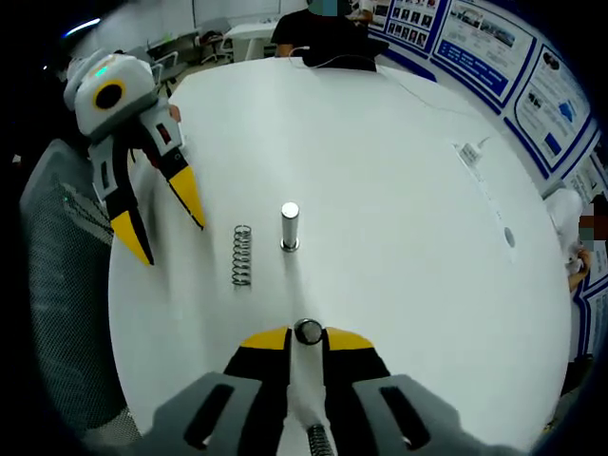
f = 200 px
farther object (the surface at (303,66) | the surface at (346,236)) - the surface at (303,66)
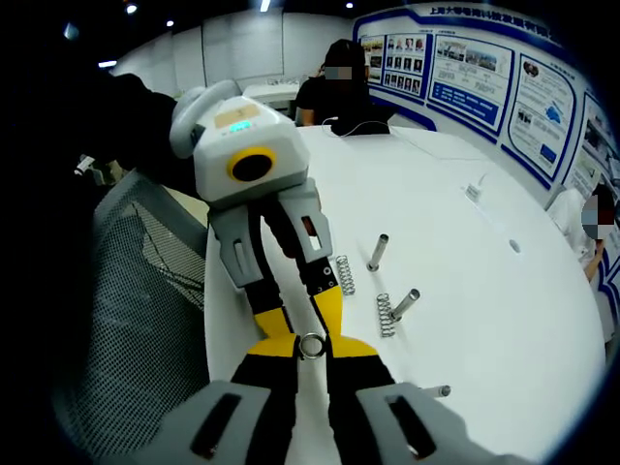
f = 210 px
farther object (the surface at (155,217) | the surface at (397,122)) - the surface at (397,122)
